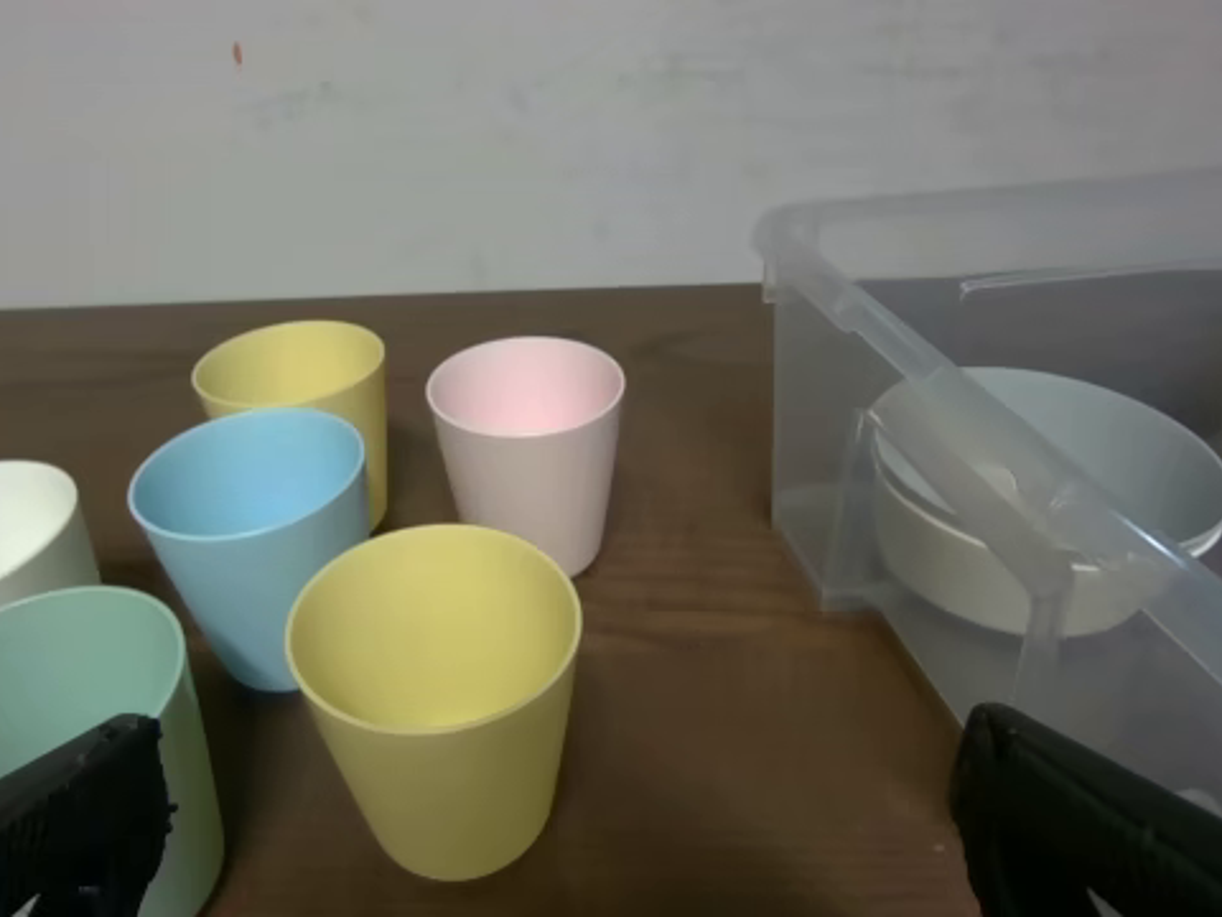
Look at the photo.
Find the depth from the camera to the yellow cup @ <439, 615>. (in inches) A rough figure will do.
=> It's about 10in away.
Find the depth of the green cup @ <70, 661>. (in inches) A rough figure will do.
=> It's about 9in away.
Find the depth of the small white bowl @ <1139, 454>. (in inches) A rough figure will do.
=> It's about 12in away.
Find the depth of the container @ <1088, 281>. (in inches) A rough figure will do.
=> It's about 14in away.
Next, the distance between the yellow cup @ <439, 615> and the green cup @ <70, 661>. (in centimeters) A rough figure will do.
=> About 10cm, straight-line.
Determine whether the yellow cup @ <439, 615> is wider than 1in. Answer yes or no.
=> yes
